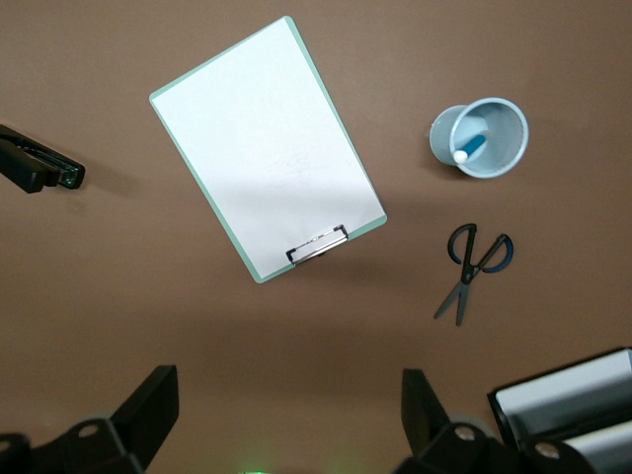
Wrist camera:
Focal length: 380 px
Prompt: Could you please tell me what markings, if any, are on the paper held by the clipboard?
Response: None, it looks blank

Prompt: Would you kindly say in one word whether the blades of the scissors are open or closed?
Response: Open

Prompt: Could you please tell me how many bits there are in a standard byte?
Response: Eight bits

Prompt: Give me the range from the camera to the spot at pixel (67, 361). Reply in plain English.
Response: Looks like 0.633 metres.

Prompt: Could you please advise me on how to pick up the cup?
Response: Grip it gently by its sides and keep it level so that nothing inside falls out.

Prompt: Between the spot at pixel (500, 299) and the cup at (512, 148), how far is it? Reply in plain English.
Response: They're about 0.248 metres apart.

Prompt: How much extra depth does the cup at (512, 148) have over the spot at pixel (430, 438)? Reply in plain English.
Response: About 0.344 metres further away.

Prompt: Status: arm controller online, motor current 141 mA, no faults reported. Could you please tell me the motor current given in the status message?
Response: 141 mA

